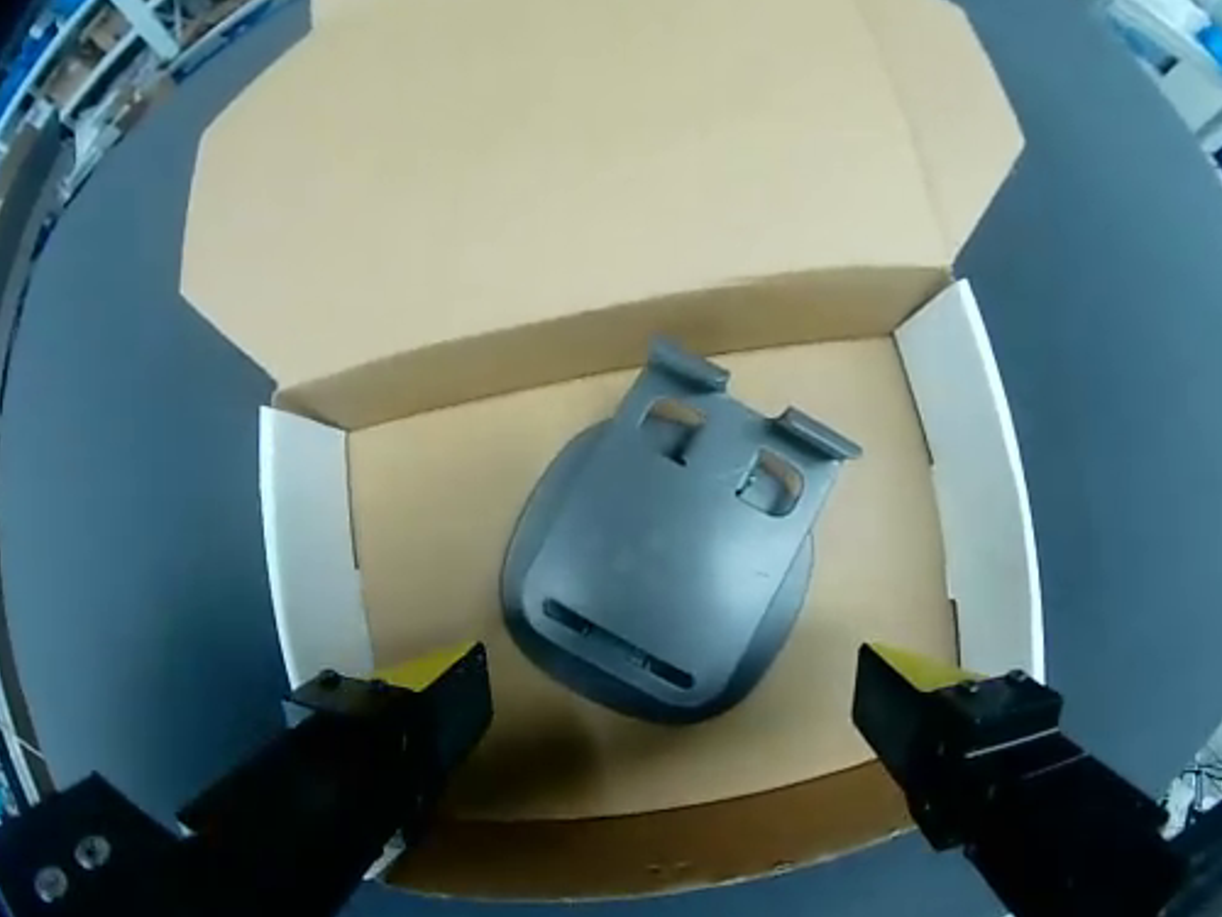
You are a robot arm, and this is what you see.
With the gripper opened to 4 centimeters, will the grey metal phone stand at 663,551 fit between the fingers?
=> no
